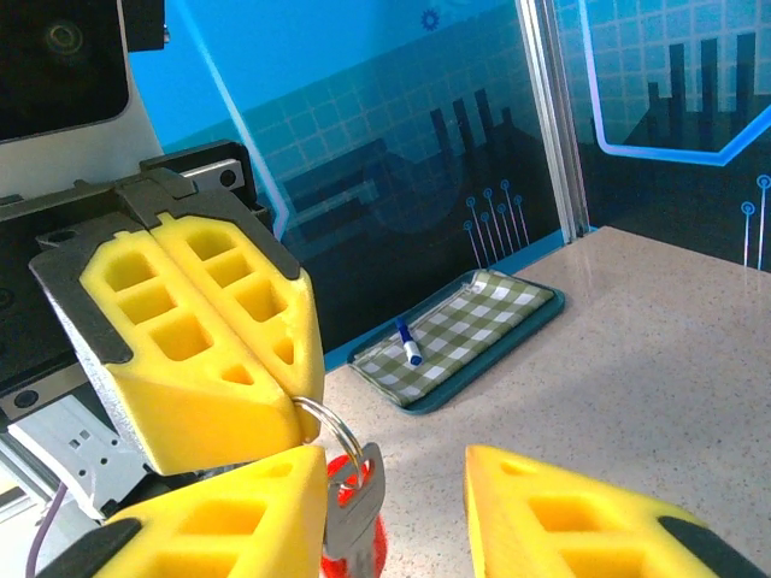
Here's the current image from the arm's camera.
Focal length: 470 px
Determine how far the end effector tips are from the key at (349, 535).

0.026 meters

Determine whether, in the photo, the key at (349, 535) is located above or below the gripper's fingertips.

below

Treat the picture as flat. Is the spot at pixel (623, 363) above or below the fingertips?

above

